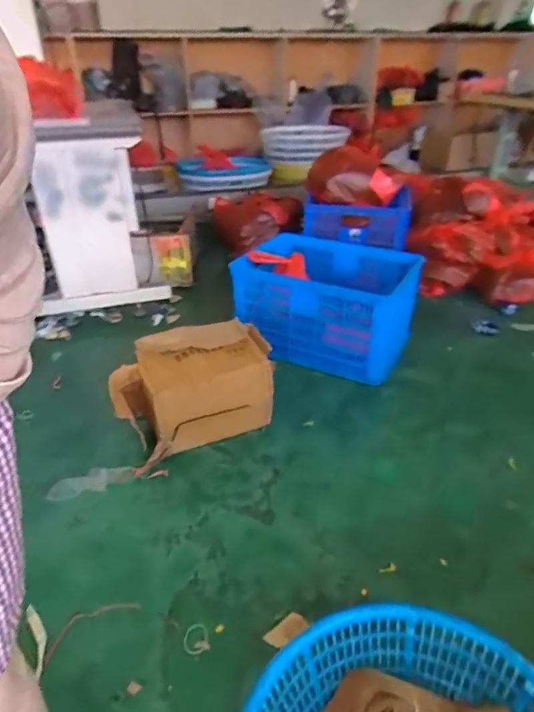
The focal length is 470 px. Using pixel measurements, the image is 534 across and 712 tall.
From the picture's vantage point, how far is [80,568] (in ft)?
3.404

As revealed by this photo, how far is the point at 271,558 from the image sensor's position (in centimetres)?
105.2

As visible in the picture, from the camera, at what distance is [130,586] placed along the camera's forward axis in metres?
1.009

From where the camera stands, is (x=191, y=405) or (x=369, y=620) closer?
(x=369, y=620)

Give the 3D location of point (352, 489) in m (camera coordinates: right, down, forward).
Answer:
(0.229, 0.358, 1.264)

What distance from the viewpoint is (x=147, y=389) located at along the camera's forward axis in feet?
4.215

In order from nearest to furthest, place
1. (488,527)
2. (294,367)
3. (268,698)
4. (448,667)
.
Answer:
1. (268,698)
2. (448,667)
3. (488,527)
4. (294,367)

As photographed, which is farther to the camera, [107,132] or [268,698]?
[107,132]

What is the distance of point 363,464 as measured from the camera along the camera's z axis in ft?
4.433

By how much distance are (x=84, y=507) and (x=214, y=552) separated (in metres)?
0.355

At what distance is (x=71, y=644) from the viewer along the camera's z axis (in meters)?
0.897

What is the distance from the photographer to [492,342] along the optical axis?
1952 mm

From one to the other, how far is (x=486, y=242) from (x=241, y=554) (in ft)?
6.700

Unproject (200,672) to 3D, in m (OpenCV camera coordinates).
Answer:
(-0.122, 0.579, 0.867)

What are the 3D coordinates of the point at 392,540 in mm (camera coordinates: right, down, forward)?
(302, 442, 1134)

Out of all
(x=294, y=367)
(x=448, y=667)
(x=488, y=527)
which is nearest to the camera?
(x=448, y=667)

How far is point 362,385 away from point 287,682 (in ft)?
3.294

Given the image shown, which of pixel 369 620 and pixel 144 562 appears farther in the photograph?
pixel 144 562

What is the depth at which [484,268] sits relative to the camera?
219.6 centimetres

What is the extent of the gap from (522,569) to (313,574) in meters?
0.471

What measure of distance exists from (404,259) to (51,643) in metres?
1.575

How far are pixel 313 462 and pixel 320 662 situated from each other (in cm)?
57.0

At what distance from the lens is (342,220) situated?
7.062 ft
